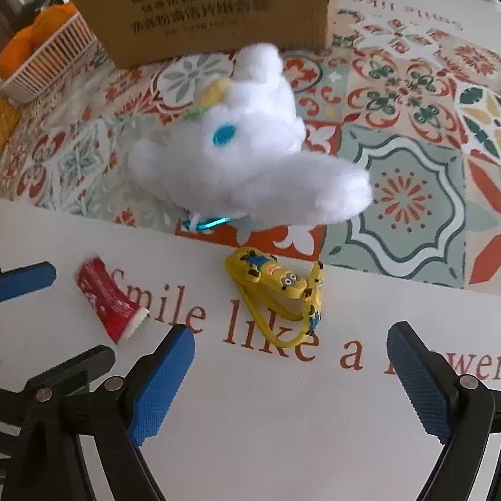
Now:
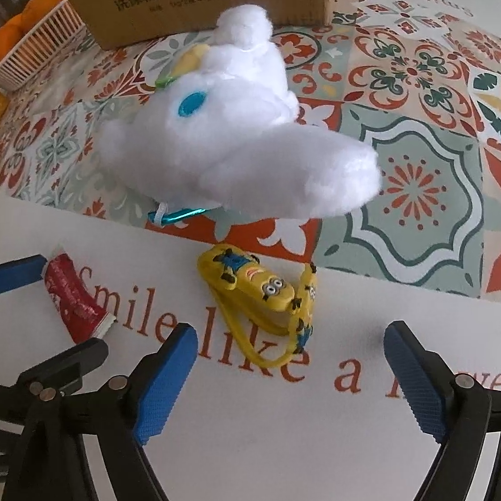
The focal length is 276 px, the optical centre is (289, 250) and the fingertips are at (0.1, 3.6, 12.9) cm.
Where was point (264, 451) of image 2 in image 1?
[280, 425]
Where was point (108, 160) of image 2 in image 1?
[138, 175]
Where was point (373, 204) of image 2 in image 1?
[369, 211]
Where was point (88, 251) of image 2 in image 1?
[118, 255]
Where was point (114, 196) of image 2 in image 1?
[143, 207]
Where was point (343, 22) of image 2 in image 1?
[341, 45]
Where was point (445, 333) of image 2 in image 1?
[434, 319]
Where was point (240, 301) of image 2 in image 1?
[261, 293]
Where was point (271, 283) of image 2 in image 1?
[288, 277]
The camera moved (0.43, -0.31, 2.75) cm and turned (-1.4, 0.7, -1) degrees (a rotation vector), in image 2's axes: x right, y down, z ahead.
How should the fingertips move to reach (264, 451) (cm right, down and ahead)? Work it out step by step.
In image 1: (280, 425)
Lens distortion: too large to triangulate
Depth ≈ 11.1 cm
Right of the camera ≈ -1.3 cm
Down from the camera ≈ 10.1 cm
Offset = (right, down, depth) - fingertips = (-1.3, 10.1, 11.1) - (0.1, 3.6, 12.9) = (-1.4, 6.5, -1.8) cm
Between the fingers? no
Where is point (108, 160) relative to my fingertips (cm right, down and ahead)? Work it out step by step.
In image 1: (138, 175)
Lens distortion: too large to triangulate
Depth ≈ 12.2 cm
Right of the camera ≈ -10.0 cm
Down from the camera ≈ -5.0 cm
Offset = (right, down, depth) - fingertips = (-10.0, -5.0, 12.2) - (0.1, 3.6, 12.9) = (-10.1, -8.6, -0.7) cm
Between the fingers? no
